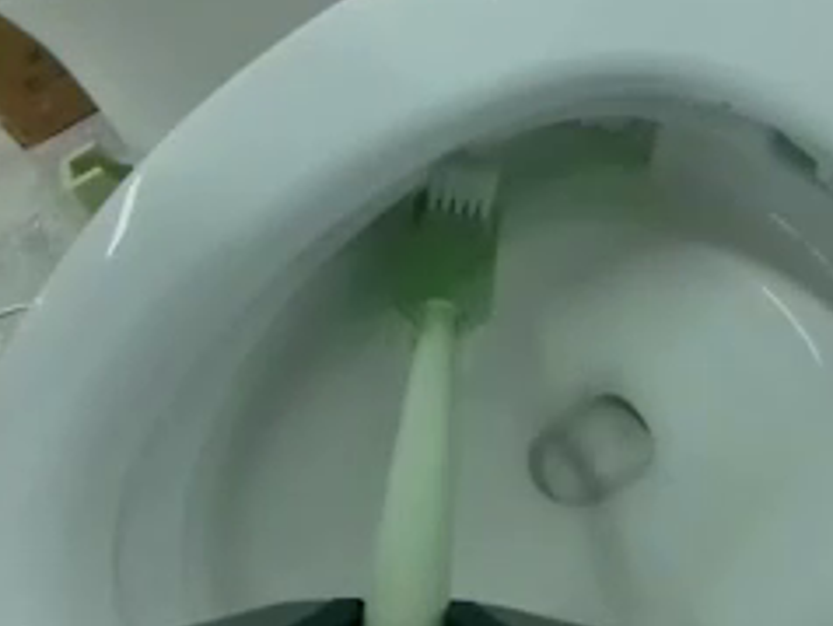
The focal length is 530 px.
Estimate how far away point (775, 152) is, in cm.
24.1
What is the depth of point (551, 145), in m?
0.317
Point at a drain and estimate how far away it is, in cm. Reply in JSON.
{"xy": [589, 452], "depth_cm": 37.7}
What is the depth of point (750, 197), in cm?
27.7
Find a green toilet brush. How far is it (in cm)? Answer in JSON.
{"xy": [411, 505], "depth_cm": 12.4}
